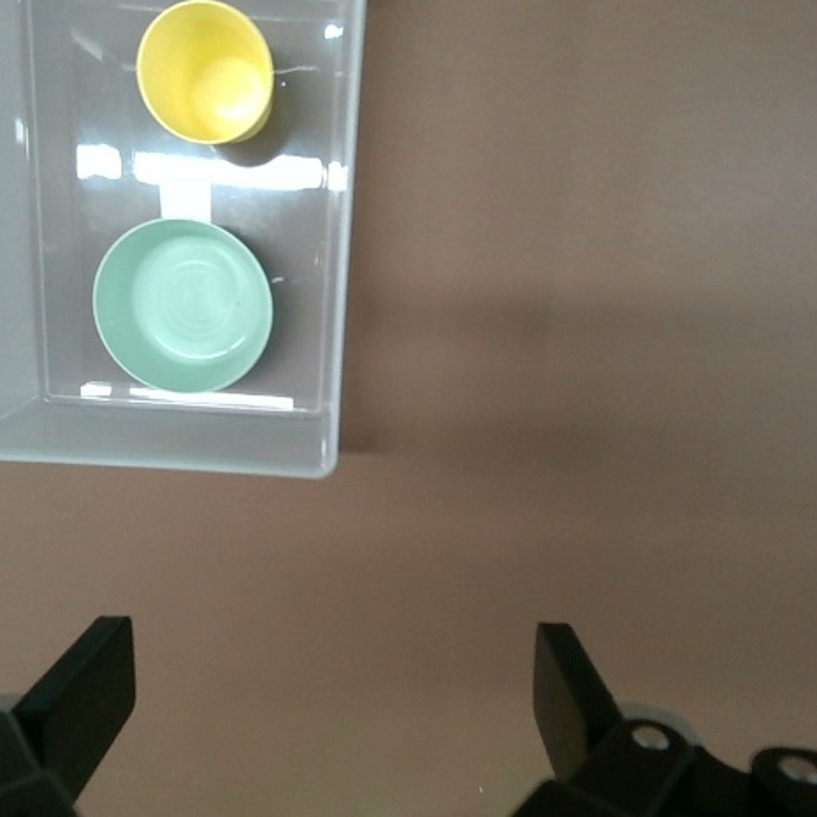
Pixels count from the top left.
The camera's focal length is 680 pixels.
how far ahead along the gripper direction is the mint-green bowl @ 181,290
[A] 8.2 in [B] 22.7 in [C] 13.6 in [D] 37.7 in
[C] 13.6 in
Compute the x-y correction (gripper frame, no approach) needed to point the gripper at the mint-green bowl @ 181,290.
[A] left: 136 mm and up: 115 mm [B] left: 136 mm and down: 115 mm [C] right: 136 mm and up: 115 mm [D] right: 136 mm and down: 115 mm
[A] left: 136 mm and up: 115 mm
